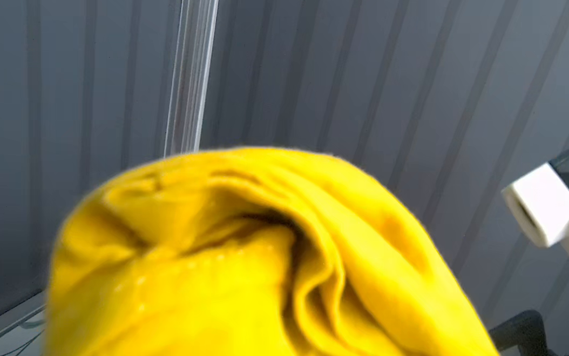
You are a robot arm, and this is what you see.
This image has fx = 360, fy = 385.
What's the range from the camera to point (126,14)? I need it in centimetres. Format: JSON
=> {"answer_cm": 46}
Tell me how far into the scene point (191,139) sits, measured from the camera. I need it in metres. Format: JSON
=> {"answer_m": 0.63}
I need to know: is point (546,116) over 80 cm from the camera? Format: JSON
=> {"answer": false}
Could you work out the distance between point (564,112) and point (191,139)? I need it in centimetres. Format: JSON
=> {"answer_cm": 53}
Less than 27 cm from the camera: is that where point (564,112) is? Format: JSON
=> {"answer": false}
